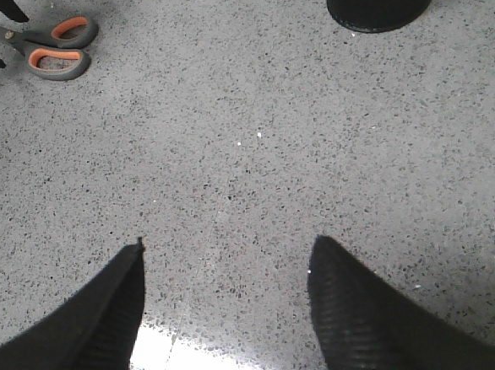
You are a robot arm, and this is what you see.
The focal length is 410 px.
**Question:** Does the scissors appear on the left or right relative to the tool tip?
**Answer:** left

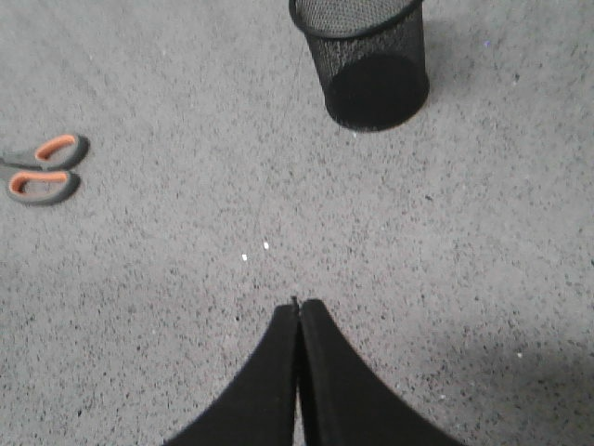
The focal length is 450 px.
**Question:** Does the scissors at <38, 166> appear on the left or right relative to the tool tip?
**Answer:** left

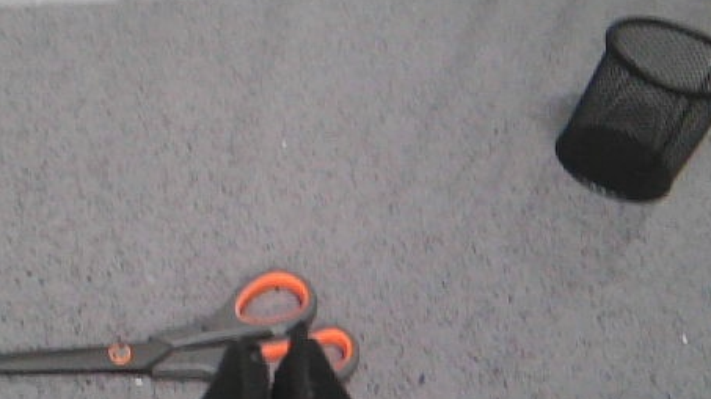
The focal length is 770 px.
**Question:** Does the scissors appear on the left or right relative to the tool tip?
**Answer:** left

